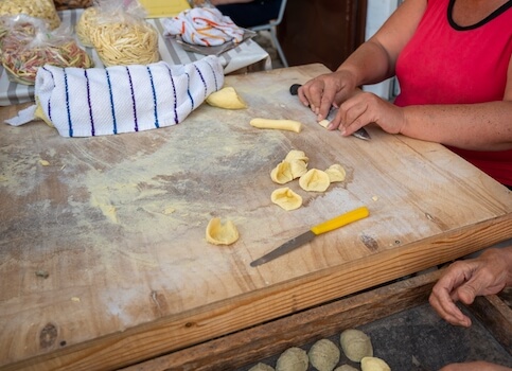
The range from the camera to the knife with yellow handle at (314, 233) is 46 inches.
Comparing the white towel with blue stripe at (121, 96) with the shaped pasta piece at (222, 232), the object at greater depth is the white towel with blue stripe.
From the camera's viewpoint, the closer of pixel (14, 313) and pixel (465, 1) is pixel (14, 313).
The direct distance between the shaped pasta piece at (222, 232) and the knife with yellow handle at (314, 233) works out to 5 inches.
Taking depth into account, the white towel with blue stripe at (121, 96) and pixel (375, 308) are 24 inches apart.
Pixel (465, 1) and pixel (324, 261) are 29 inches apart.
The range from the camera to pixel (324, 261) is 44 inches.
